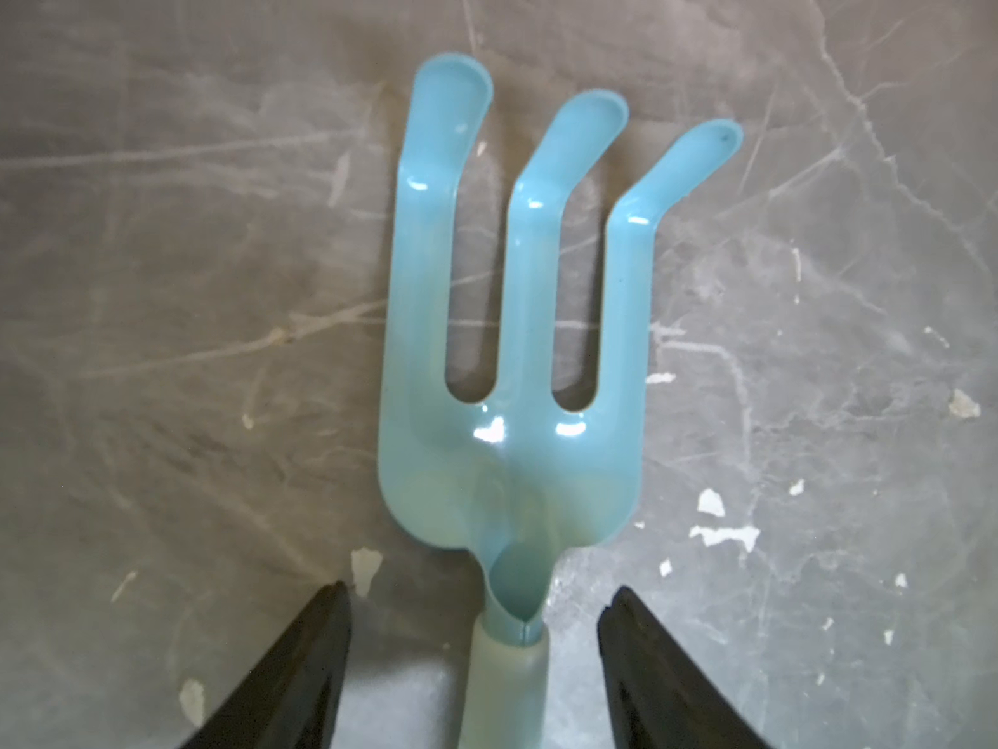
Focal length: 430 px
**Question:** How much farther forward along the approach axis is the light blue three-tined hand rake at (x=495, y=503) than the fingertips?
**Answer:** 1.2 cm

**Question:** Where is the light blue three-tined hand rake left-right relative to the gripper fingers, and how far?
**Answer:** 0.6 cm right

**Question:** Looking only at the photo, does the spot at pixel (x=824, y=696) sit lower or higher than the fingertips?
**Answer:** lower

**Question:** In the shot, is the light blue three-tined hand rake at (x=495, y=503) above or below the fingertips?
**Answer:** above

